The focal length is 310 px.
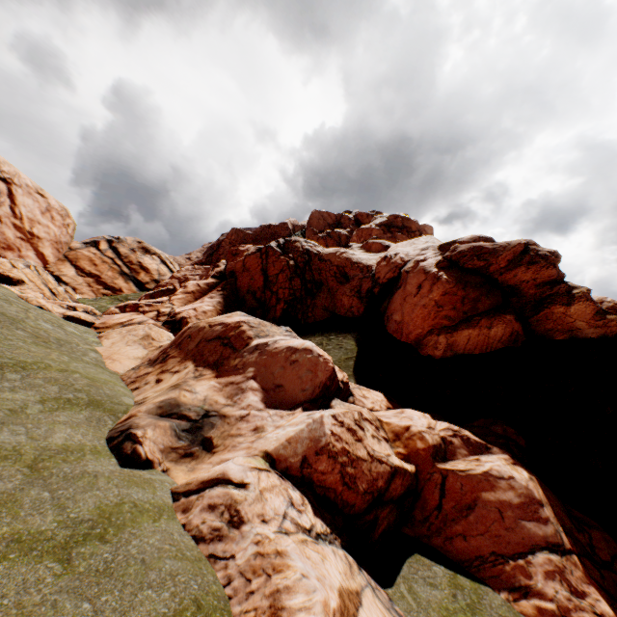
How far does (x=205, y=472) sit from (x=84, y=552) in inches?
146

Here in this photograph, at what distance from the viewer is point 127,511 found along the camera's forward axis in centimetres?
764

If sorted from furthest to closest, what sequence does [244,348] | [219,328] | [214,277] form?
[214,277] > [219,328] > [244,348]

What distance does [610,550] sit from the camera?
1270 centimetres

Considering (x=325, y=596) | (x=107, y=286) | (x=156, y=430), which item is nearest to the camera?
(x=325, y=596)

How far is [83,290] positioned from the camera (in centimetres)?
4469

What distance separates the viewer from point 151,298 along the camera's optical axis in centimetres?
3819

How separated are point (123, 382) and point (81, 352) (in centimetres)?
338

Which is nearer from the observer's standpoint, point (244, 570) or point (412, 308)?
point (244, 570)

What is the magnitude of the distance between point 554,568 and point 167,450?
47.3 feet

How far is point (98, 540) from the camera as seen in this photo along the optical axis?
6715 millimetres

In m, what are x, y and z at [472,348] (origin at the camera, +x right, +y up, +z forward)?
(12.30, -2.99, 23.09)

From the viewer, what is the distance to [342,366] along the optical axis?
2539 cm

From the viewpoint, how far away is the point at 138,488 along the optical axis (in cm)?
880

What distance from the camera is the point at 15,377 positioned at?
1166 centimetres

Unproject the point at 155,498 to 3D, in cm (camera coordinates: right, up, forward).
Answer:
(-437, -544, 882)

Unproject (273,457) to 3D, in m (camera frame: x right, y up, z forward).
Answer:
(-1.23, -5.19, 10.74)

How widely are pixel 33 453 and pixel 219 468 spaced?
16.4 feet

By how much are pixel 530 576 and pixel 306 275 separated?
3153 centimetres

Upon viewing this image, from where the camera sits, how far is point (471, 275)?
82.0 ft

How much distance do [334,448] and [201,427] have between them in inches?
211

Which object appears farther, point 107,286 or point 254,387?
point 107,286

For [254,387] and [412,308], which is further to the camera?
[412,308]
